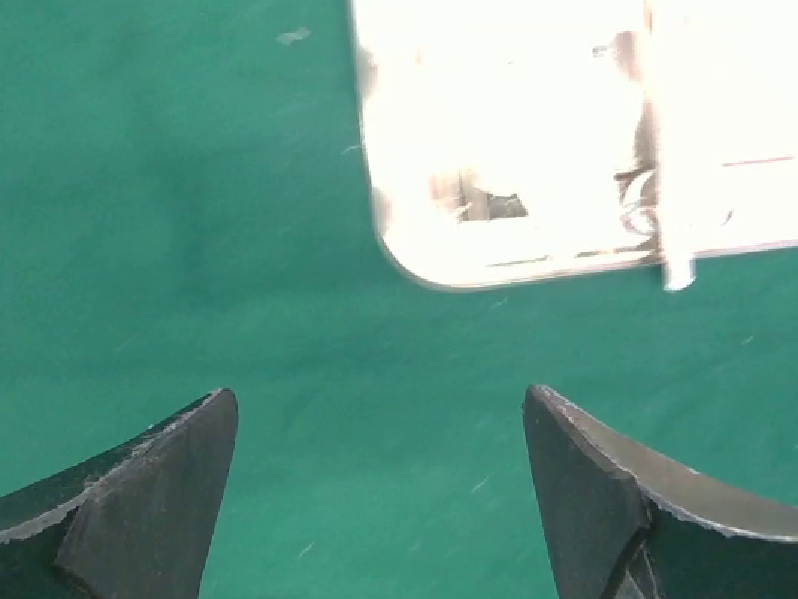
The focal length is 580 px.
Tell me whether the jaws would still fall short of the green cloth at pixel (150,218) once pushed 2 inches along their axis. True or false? true
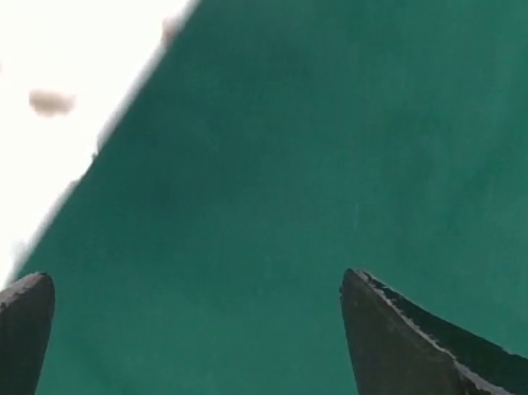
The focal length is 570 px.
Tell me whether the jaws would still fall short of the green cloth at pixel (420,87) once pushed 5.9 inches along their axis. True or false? false
